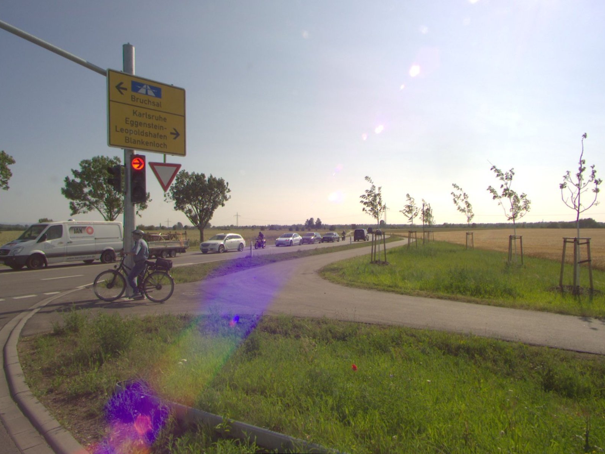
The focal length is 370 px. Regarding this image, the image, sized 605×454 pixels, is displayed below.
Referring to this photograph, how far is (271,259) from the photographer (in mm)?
22257

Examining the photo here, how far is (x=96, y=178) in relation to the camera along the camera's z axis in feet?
115

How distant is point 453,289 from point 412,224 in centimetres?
2282

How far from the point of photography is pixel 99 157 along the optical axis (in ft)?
119

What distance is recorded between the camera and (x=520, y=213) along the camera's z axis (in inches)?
857

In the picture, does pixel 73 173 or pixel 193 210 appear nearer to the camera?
pixel 73 173

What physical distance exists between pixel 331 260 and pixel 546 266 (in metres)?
12.2

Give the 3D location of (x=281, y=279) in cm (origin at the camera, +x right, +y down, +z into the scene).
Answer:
(-81, 192, 1418)

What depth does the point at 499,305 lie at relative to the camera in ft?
32.4

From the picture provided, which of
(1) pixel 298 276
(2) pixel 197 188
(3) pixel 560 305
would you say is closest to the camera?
(3) pixel 560 305

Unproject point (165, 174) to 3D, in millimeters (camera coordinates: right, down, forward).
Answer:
(-3595, -1324, 9530)

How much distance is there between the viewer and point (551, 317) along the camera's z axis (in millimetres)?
8598

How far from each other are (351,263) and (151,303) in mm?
12666

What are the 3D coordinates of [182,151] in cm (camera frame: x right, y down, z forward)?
(-322, -193, 982)

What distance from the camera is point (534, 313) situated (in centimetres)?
907

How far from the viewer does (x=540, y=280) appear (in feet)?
49.3

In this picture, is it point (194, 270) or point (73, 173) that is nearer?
point (194, 270)

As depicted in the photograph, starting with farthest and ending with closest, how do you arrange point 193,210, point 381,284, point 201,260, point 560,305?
1. point 193,210
2. point 201,260
3. point 381,284
4. point 560,305

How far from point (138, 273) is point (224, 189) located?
42.8 m

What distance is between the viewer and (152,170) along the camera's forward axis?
30.9 ft

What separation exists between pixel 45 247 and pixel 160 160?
455 inches

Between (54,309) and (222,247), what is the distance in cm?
2182
